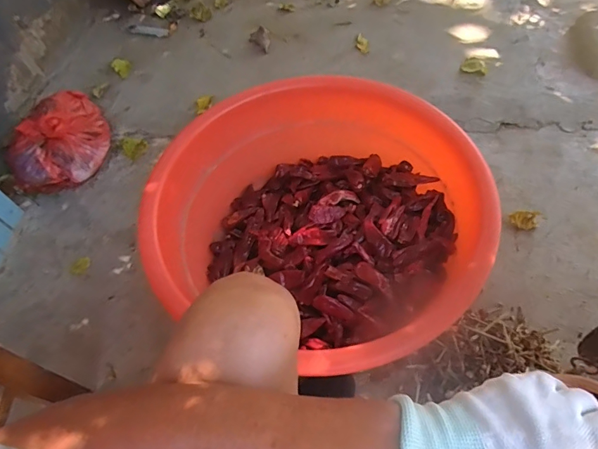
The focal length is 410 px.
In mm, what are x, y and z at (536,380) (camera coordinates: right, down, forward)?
(157, 103, 266)

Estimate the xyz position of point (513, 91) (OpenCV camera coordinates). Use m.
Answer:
(0.540, -0.336, 1.016)

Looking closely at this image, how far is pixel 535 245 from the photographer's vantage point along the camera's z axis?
0.843 meters

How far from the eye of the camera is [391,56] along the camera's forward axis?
111.1 cm

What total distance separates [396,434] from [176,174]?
62.8 centimetres

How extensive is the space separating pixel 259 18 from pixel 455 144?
80.2cm

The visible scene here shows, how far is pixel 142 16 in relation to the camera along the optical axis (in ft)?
4.204

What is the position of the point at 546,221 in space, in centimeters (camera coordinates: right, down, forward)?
(52.9, -0.7, 86.0)

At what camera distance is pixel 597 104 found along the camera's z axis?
99.8cm

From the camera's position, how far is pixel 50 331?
32.39 inches

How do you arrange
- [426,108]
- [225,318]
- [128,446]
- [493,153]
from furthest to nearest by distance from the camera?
[493,153] → [426,108] → [225,318] → [128,446]

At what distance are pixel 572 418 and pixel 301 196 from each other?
66.9cm

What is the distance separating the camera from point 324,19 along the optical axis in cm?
122.6

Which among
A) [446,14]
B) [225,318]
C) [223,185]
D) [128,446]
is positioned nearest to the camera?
[128,446]

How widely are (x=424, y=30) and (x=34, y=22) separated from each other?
40.95 inches

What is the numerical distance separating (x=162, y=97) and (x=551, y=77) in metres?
0.999

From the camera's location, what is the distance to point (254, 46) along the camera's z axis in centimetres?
117.9

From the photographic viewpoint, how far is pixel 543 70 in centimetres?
104.1

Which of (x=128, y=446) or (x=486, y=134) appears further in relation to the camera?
(x=486, y=134)

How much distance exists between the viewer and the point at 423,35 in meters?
1.128

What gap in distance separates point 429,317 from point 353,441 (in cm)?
34.3

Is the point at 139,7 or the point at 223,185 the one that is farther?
the point at 139,7

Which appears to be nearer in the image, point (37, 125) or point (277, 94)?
point (277, 94)
